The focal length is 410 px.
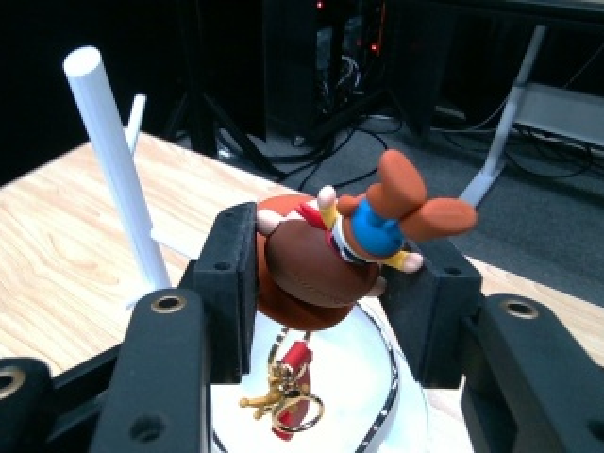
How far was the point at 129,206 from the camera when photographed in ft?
0.869

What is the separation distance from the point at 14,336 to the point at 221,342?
0.413 meters

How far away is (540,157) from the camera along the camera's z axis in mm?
1755

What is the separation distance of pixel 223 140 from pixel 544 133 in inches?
54.02

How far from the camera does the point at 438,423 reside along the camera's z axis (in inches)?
12.71

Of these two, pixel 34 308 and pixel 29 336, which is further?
pixel 34 308

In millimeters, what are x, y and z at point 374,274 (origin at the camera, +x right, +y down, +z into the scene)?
(16, 11, 93)

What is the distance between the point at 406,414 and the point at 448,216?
291 mm

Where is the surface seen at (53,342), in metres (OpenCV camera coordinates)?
(-0.236, 0.110, 0.379)

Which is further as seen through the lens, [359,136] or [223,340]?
[359,136]

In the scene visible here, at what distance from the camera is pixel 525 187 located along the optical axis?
5.245ft

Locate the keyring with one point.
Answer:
(291,404)

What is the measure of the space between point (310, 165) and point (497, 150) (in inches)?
27.66

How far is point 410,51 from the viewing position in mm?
1609

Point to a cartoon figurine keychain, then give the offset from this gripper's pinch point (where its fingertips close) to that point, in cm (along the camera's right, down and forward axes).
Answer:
(331, 255), offset (0.2, 0.0, -2.3)

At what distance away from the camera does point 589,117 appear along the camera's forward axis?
52.89 inches

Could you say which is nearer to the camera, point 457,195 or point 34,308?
point 34,308

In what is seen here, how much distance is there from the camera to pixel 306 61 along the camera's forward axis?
4.811 ft

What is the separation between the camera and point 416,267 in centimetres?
8.2
